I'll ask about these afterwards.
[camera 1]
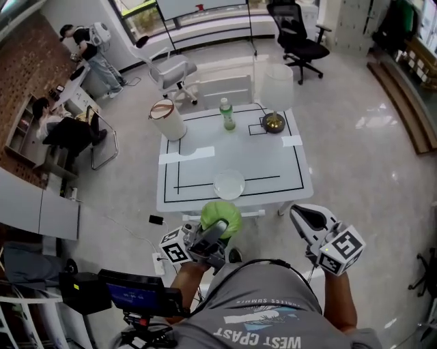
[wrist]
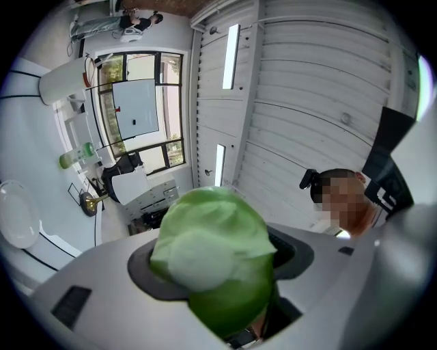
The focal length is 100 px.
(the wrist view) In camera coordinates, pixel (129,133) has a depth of 176 cm.
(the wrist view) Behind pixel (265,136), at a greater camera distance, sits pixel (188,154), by 196 cm.
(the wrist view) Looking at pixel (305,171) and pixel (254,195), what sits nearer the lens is pixel (305,171).
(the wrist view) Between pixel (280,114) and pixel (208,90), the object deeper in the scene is pixel (208,90).
